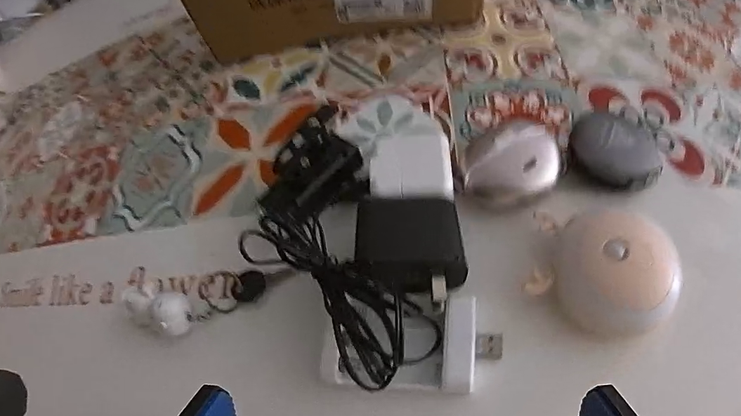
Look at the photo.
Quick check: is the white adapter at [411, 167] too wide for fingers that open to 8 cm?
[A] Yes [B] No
B
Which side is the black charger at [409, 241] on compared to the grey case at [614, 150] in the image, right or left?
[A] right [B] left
B
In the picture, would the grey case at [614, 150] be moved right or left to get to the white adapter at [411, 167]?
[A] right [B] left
B
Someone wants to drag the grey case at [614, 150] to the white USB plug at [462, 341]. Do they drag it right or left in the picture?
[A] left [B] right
A
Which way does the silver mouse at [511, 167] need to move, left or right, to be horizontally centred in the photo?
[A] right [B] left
B
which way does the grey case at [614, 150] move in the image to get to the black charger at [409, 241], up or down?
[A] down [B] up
A
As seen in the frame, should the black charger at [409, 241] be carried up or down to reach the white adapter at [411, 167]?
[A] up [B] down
A
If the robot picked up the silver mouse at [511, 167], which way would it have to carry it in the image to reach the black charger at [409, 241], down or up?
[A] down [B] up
A
